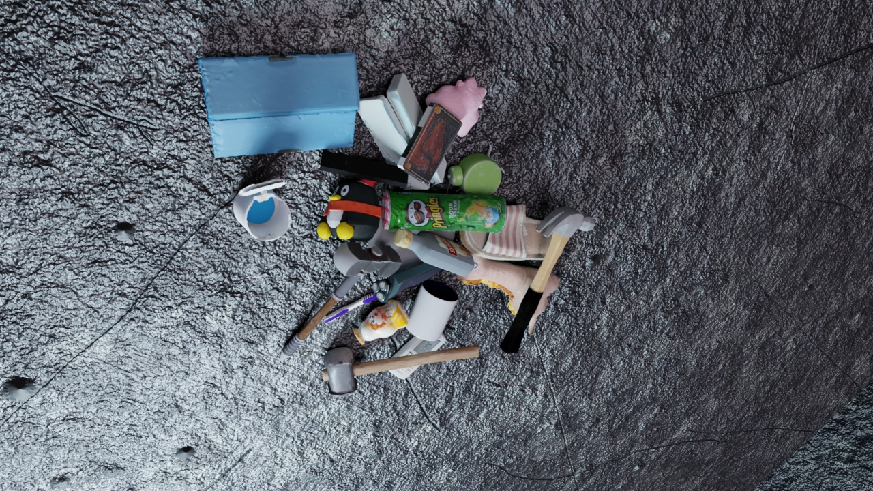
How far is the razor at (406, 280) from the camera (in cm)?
121.6
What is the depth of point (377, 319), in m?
1.22
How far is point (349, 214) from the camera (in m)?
1.03
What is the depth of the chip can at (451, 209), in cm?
113.3
